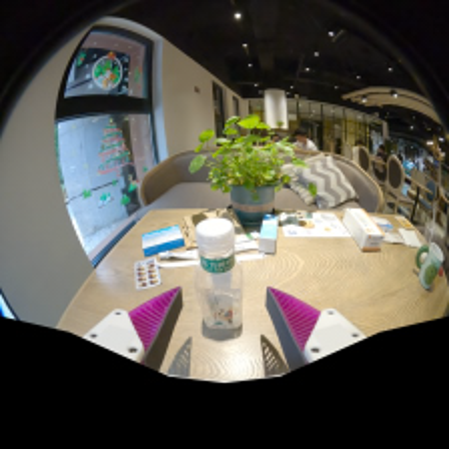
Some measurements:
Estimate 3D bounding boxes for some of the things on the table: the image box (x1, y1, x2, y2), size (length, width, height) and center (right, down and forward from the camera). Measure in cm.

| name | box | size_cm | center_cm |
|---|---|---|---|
| clear plastic bottle | [194, 218, 243, 329] | [5.2, 4.2, 16.3] | [-0.6, 7.9, 20.4] |

